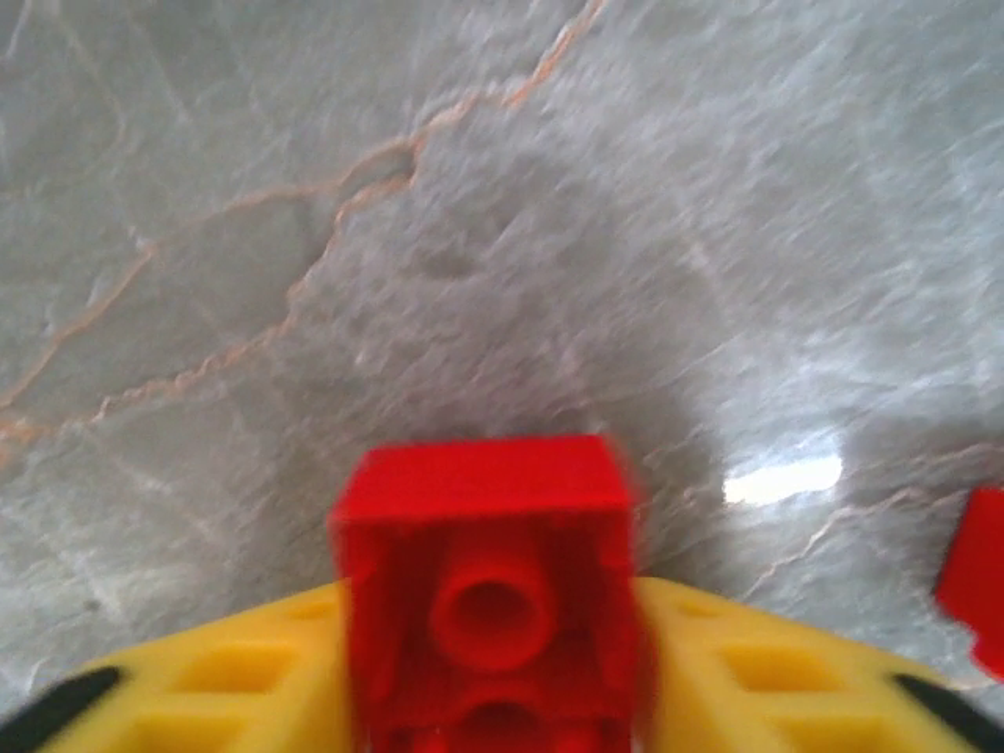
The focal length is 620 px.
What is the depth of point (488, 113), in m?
0.08
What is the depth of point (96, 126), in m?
0.08
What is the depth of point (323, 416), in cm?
8.6
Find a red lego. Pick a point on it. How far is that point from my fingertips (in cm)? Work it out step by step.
Where the fingertips would meet: pixel (502, 606), depth ≈ 9.4 cm
Red lego: pixel (487, 563), depth ≈ 6.6 cm
Forward = object depth - fingertip depth = 6.6 - 9.4 = -2.8 cm
Right of the fingertips ≈ -0.2 cm
Down from the fingertips ≈ -1.5 cm
Distance = √(forward² + right² + down²) = √((-2.8)² + (-0.2)² + (-1.5)²) = 3.2 cm
